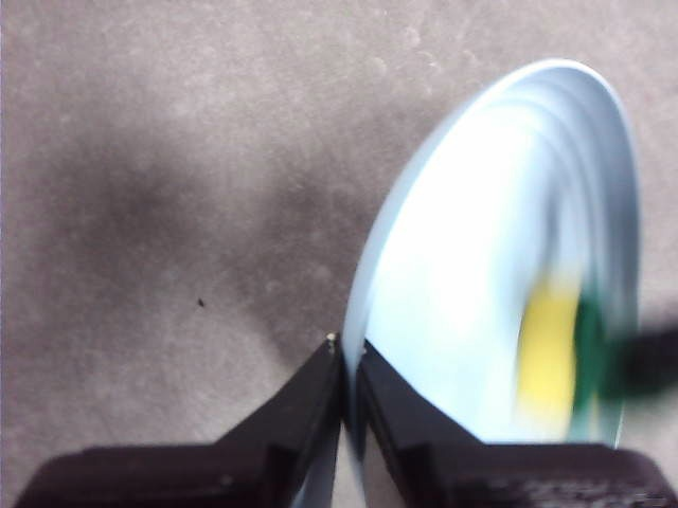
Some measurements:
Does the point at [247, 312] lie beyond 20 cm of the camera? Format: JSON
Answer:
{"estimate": true}
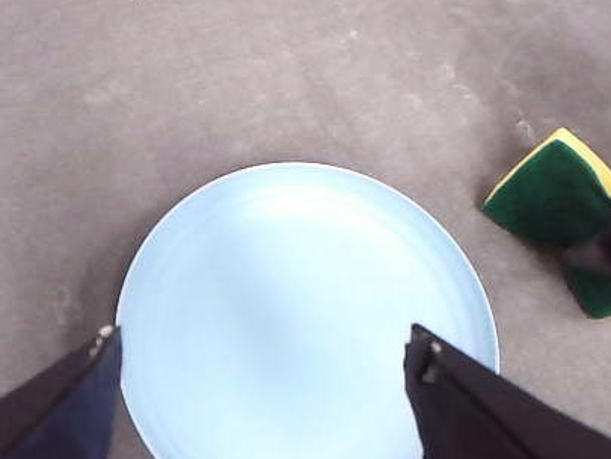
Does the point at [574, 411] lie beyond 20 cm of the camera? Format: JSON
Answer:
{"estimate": true}
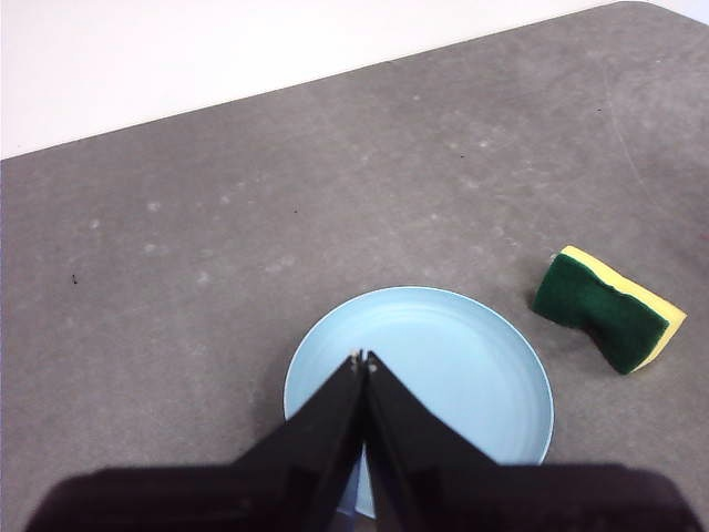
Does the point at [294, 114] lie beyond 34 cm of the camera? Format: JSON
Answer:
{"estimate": true}
